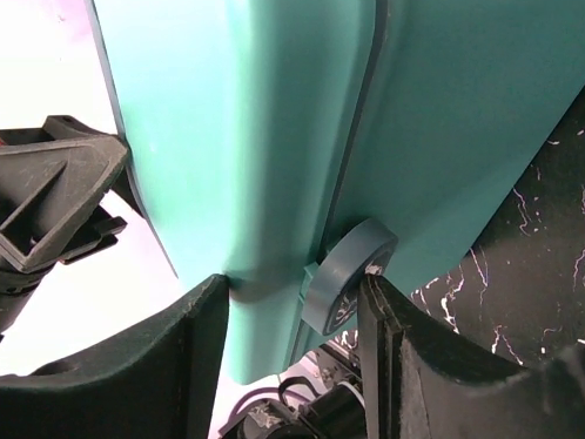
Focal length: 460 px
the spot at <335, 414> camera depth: 44.2 centimeters
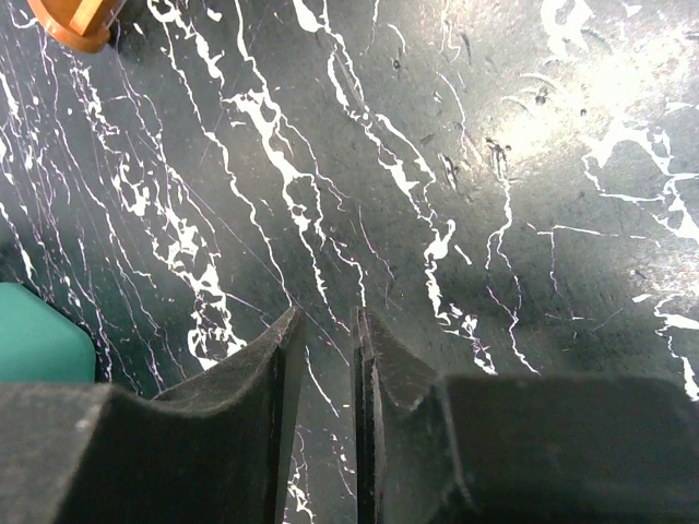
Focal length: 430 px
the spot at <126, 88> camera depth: 29.6 centimeters
